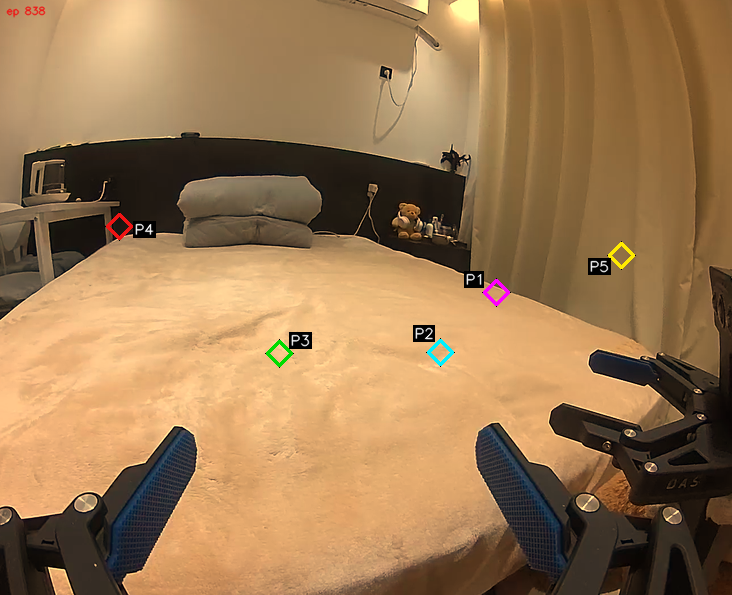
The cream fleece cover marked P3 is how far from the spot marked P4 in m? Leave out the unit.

1.793

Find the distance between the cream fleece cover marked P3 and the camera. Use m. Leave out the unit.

0.460

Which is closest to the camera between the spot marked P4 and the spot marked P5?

spot marked P5

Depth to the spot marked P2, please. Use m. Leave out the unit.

0.530

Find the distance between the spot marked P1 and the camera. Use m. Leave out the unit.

1.058

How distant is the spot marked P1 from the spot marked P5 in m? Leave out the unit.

0.659

